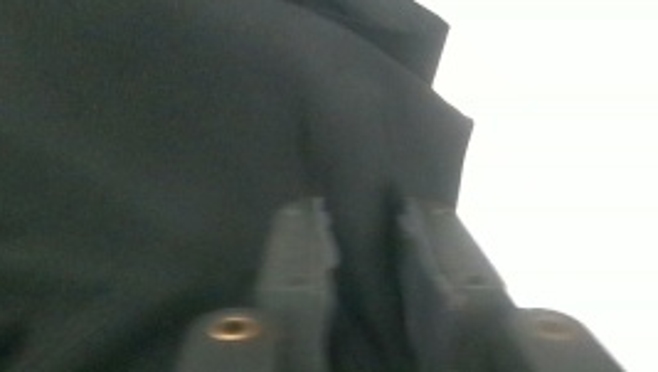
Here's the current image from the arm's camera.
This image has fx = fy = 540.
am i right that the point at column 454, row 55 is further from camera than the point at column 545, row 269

yes

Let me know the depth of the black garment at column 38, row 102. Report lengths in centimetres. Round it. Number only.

14

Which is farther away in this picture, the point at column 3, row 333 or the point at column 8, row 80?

point at column 8, row 80

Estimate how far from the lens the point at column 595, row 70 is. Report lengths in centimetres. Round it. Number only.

16

